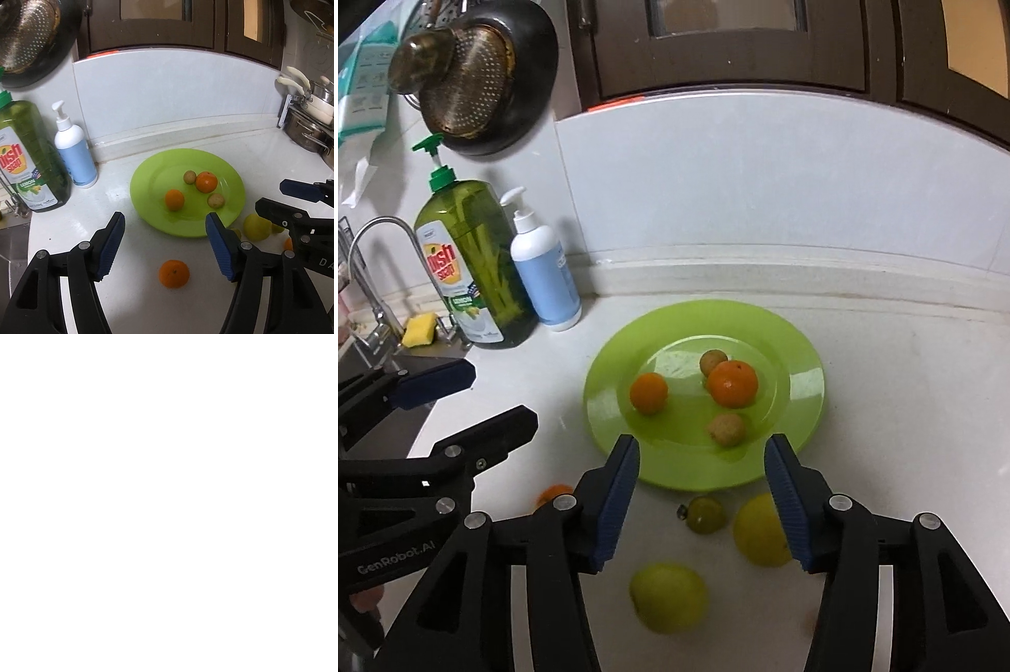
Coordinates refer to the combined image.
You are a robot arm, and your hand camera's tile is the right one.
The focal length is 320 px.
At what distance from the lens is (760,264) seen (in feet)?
1.220

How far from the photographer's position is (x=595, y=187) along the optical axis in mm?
353

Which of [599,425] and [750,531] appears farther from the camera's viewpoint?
[599,425]

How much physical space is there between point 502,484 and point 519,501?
29 mm

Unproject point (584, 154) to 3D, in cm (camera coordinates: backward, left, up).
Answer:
(-32.5, 11.0, 21.5)

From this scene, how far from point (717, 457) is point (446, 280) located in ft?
1.195

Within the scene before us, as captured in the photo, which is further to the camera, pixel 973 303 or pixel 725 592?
pixel 973 303

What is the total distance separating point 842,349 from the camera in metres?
0.307

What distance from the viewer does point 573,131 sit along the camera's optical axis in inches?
12.02

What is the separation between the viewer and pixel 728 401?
10.00 inches

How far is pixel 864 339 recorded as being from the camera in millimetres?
311

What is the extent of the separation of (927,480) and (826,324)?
20.9 cm

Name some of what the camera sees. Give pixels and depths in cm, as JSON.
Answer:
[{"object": "small green fruit", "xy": [707, 515], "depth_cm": 18.7}, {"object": "green plate", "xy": [801, 393], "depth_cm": 25.6}, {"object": "yellow-green fruit", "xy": [670, 597], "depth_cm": 13.1}, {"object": "yellow lemon", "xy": [760, 533], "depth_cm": 15.6}]

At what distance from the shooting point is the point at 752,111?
0.865ft

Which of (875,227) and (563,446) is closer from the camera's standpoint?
(563,446)

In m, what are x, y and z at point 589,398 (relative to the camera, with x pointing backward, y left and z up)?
(-0.283, 0.078, -0.057)

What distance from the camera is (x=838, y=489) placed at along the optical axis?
0.658ft

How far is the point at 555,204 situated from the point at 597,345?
19.7 cm
